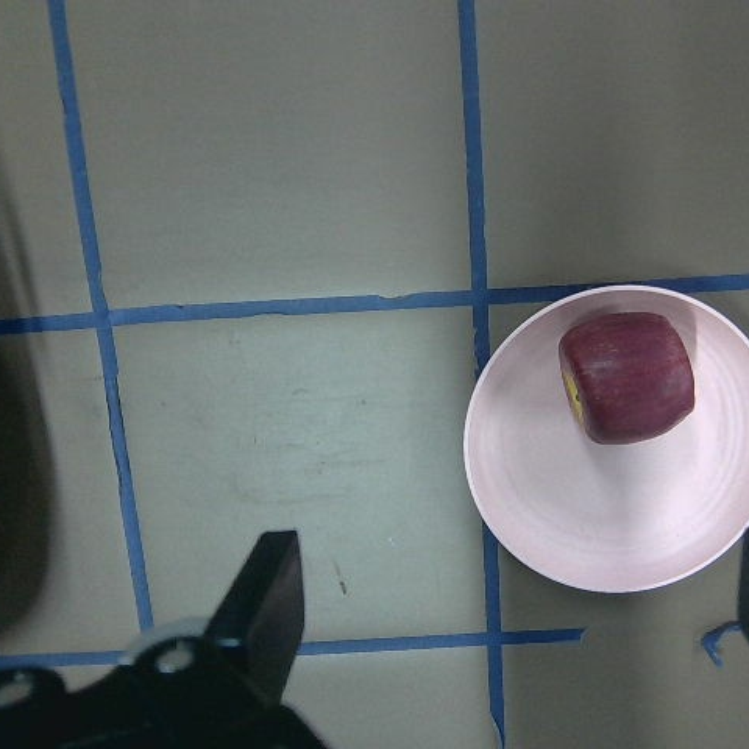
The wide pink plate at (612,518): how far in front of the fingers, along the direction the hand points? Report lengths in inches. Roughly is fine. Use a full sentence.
In the gripper's forward direction, the gap from the tips to the wide pink plate at (612,518) measures 12 in.
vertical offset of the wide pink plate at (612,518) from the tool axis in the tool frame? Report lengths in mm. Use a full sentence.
For the arm to point straight at the wide pink plate at (612,518), its up/down shift in the gripper's frame is 123 mm down.
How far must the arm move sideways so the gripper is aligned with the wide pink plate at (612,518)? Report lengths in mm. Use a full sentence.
To be in line with the wide pink plate at (612,518), the fingertips should slide 78 mm to the right.
